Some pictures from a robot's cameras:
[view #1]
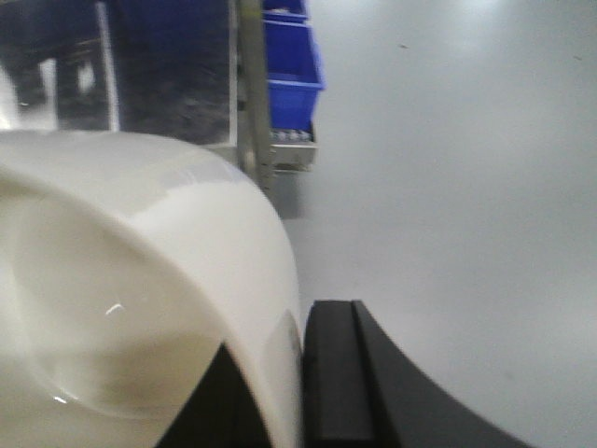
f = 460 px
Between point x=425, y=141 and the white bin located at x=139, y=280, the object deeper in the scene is point x=425, y=141.
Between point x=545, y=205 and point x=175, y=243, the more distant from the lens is point x=545, y=205.
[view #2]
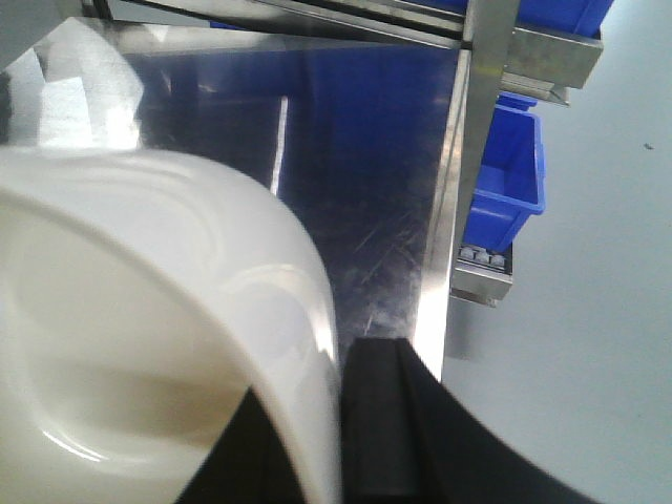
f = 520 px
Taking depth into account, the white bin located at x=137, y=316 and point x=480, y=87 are 59.6 centimeters apart.
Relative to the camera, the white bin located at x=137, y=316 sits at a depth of 15.2 centimeters.
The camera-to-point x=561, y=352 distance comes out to 110.0 centimeters.
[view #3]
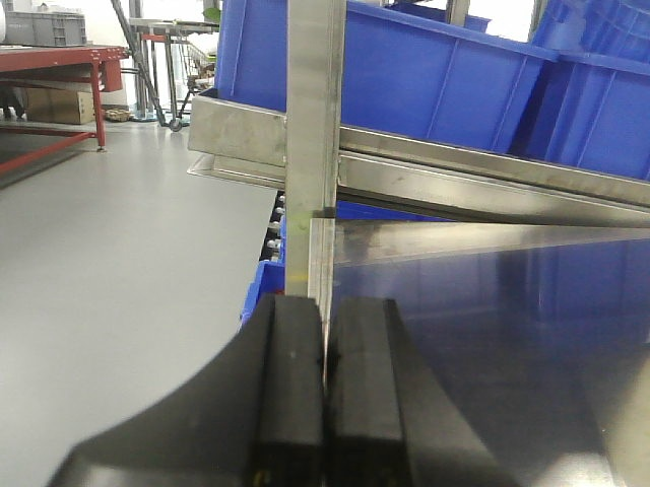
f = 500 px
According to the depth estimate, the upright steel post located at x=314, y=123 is 57.8 centimeters from the camera.
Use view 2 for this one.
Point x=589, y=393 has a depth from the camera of 99.9 centimeters.
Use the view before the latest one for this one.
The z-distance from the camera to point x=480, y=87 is 65.6 centimeters.
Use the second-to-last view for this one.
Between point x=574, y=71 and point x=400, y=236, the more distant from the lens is point x=574, y=71.
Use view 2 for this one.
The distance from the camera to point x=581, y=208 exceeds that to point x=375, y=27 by 78.0 centimeters.
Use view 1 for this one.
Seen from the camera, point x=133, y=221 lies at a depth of 8.0 centimeters.
